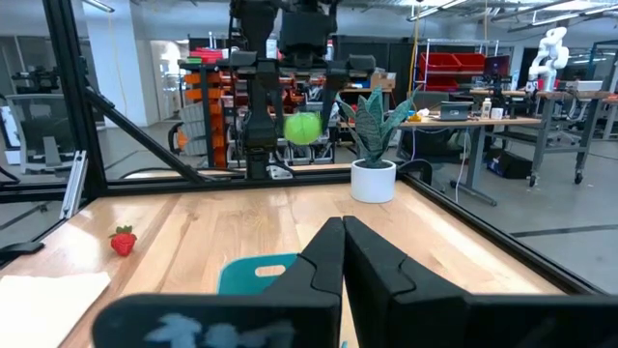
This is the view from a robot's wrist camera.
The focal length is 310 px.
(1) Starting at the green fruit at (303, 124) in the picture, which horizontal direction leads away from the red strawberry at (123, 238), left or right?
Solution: right
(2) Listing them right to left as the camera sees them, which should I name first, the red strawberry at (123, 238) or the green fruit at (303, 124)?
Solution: the green fruit
